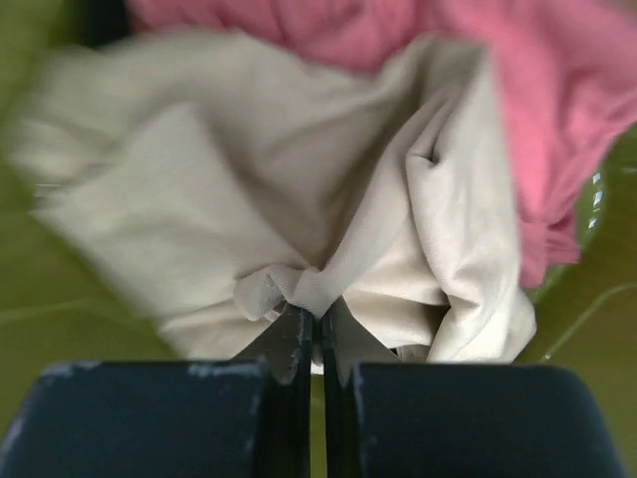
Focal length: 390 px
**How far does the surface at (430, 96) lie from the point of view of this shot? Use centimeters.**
17 centimetres

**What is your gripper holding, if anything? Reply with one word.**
Fabric

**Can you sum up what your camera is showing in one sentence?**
Two dark gripper fingers are pinching a beige piece of fabric, with pink fabric next to it and a green surface around them.

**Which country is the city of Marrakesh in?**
Morocco

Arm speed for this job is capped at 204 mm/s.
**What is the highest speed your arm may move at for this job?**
204 mm/s

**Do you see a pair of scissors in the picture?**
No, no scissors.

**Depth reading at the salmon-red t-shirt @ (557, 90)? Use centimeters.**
19 centimetres

